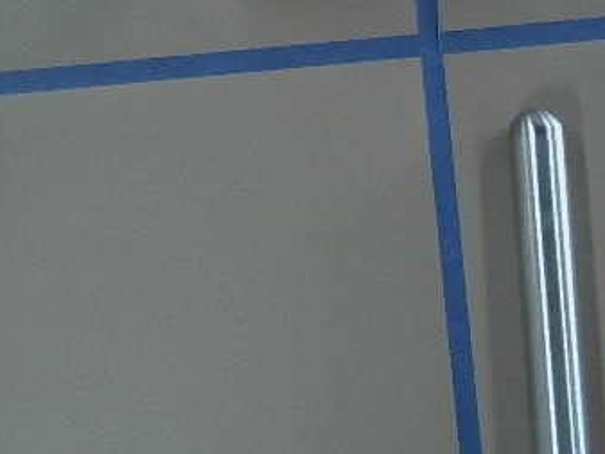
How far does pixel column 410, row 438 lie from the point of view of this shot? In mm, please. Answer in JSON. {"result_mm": 370}
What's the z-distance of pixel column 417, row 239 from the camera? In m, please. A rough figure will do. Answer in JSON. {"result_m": 0.36}
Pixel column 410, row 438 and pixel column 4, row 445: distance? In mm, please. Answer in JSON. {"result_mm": 175}
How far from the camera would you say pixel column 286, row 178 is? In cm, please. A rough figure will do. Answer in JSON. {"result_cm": 37}
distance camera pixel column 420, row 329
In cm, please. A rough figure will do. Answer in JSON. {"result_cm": 37}
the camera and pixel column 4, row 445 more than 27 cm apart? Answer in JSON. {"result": true}
